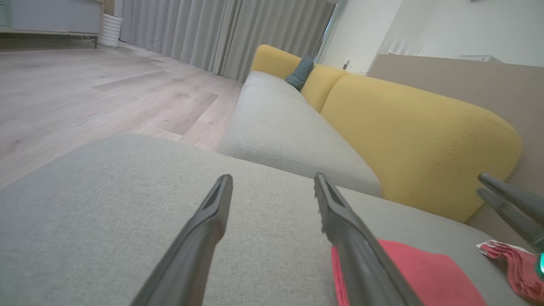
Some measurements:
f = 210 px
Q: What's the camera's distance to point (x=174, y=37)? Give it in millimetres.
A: 3154 millimetres
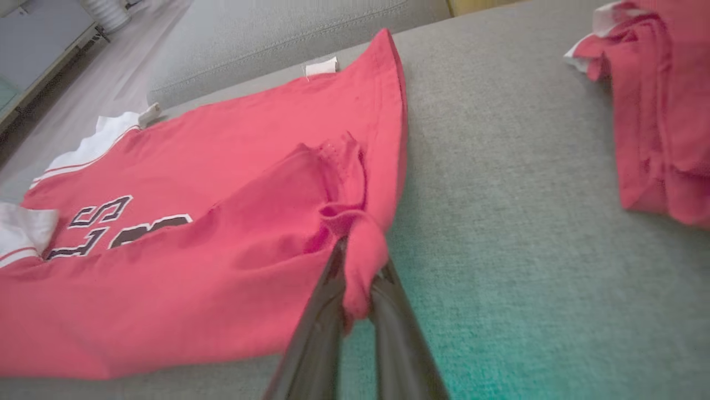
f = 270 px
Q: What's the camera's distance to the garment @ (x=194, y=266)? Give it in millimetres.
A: 145 millimetres
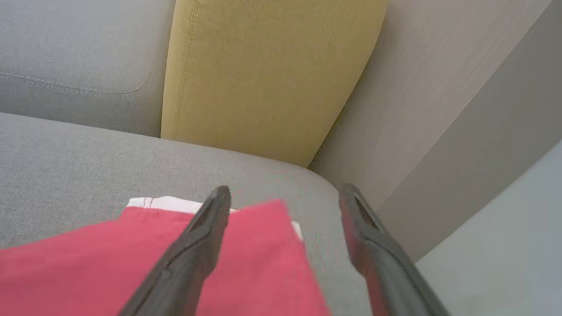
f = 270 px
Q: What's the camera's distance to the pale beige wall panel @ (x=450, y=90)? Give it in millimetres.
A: 336 millimetres
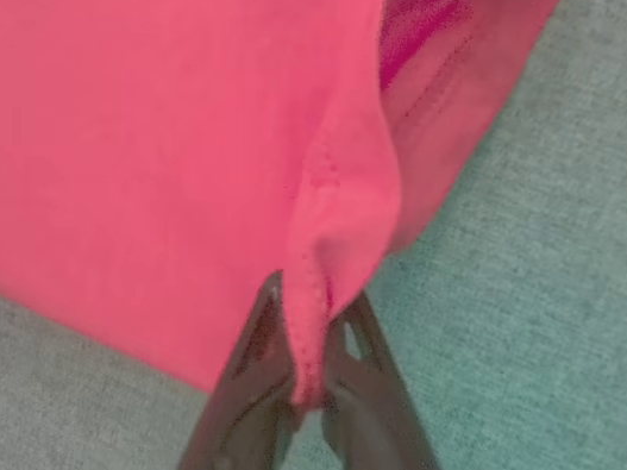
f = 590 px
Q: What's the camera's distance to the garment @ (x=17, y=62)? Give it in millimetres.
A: 146 millimetres
